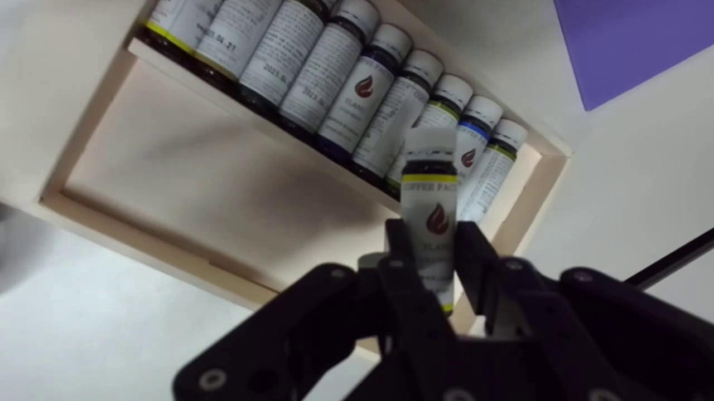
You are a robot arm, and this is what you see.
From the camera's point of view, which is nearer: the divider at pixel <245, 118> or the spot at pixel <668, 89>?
divider at pixel <245, 118>
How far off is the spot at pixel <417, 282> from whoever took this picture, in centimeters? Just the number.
11.6
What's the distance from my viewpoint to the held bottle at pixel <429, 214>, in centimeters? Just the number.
16.7
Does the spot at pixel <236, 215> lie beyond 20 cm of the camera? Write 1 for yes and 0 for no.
1
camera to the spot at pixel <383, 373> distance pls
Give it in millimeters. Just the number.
86
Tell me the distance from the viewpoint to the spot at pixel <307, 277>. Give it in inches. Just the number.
4.7
